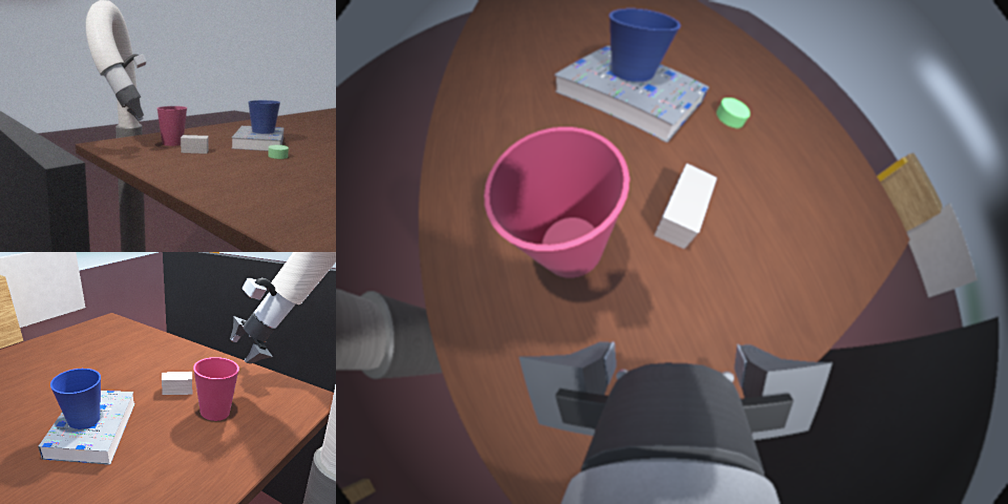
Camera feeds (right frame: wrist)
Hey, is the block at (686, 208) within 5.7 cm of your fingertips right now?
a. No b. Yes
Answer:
a
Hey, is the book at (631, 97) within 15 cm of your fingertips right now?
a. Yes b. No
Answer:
b
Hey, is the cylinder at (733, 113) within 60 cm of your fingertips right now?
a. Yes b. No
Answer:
a
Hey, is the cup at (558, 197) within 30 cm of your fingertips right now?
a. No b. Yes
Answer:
b
